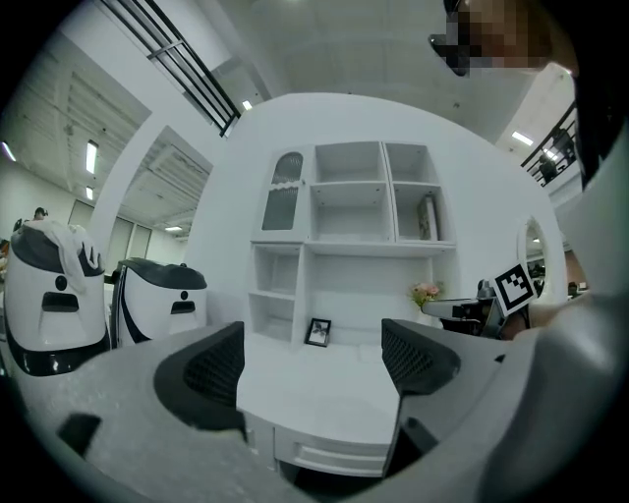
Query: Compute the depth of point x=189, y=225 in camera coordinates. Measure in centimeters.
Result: 404.5 cm
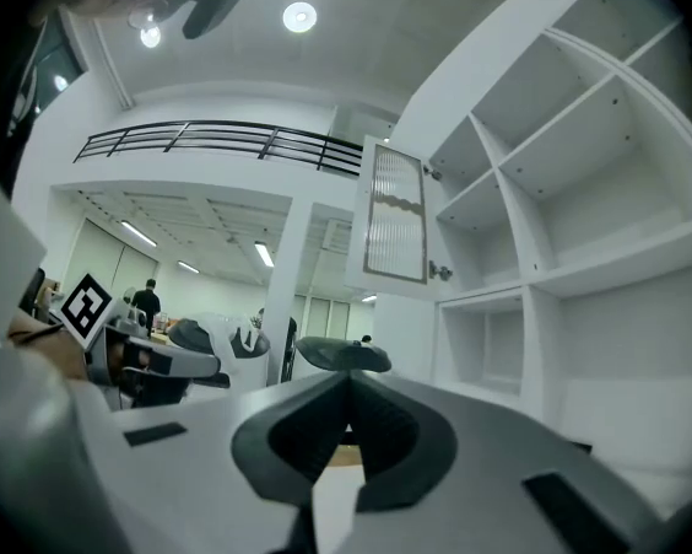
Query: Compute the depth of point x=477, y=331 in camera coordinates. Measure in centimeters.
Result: 54.4 cm
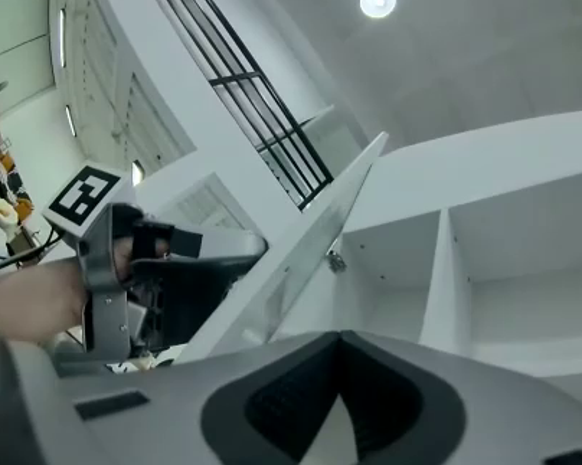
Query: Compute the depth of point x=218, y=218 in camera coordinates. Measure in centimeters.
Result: 221.1 cm
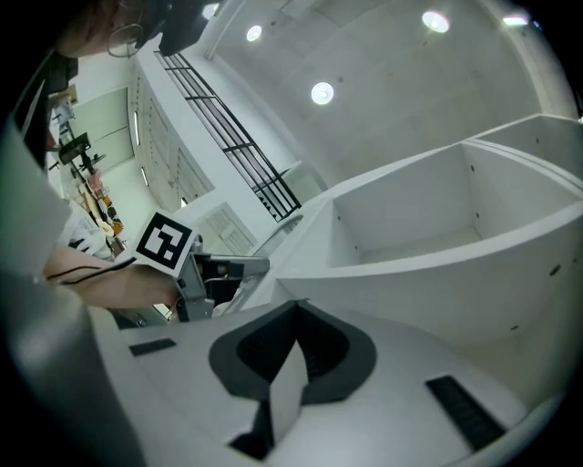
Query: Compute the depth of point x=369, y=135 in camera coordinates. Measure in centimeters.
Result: 329.9 cm
